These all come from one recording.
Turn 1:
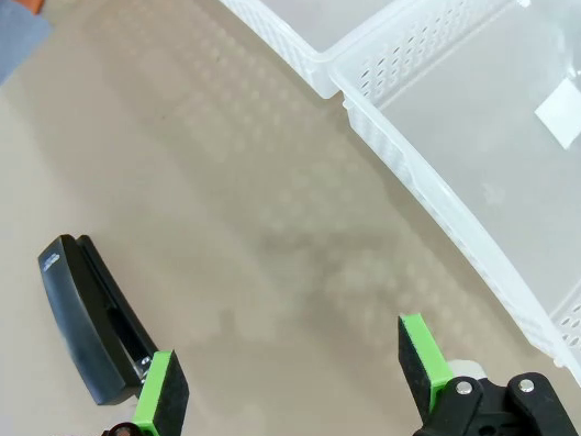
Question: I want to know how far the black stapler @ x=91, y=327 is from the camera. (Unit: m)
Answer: Around 0.204 metres.

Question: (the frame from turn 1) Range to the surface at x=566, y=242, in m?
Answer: Approximately 0.247 metres.

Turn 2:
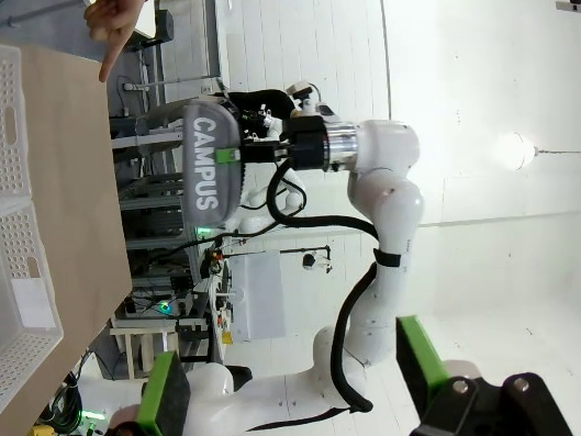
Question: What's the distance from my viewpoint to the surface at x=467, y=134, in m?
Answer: The camera is 3.784 metres from the surface at x=467, y=134.

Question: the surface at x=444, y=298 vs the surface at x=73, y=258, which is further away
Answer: The more distant is the surface at x=444, y=298.

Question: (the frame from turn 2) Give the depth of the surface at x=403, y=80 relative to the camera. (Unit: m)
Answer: About 3.663 metres.

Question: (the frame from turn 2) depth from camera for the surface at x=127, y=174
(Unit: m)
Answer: The camera is 2.861 metres from the surface at x=127, y=174.

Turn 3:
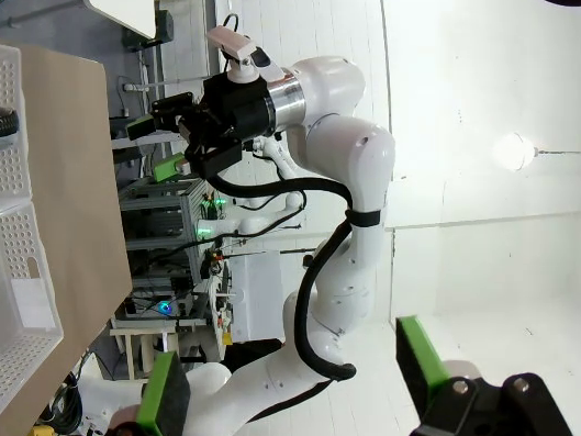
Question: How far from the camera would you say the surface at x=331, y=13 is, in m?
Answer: The depth is 3.498 metres.

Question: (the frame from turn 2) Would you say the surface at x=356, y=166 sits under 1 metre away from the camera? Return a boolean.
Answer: true

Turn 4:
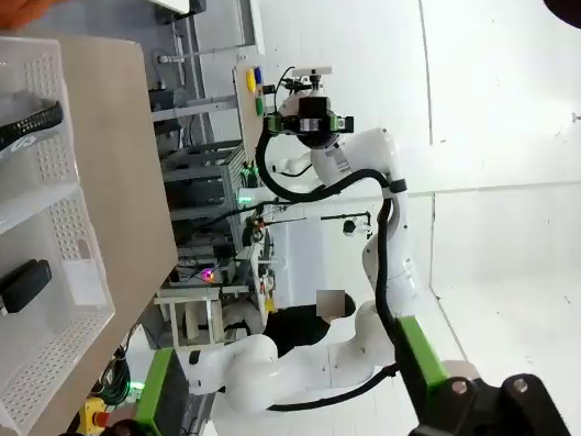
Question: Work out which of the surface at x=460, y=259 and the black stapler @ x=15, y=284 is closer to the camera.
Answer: The black stapler @ x=15, y=284, I think.

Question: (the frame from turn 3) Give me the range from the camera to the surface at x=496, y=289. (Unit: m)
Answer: I'd say 4.215 metres.

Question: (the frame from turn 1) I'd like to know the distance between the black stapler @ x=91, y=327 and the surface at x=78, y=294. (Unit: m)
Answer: Best guess: 0.022 metres.

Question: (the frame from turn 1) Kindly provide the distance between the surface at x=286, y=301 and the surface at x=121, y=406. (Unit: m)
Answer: Around 0.128 metres, point to point.

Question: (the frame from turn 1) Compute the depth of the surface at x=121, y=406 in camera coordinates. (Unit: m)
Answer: Depth: 0.220 metres.

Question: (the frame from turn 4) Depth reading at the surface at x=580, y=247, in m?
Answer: Around 3.906 metres.

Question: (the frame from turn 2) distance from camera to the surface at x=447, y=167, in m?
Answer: Roughly 3.881 metres from the viewpoint.

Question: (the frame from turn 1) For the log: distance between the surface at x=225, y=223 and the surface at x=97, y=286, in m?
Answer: Roughly 0.091 metres in a straight line.

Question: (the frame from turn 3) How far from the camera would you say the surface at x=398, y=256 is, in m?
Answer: 4.121 metres from the camera.

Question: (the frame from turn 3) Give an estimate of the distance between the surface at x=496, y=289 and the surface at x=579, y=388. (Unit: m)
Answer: Roughly 1.713 metres.

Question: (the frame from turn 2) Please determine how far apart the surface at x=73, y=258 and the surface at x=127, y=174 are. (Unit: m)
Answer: Straight line: 2.360 metres.

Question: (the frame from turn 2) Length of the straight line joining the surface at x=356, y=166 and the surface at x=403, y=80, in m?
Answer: Close to 3.385 metres.

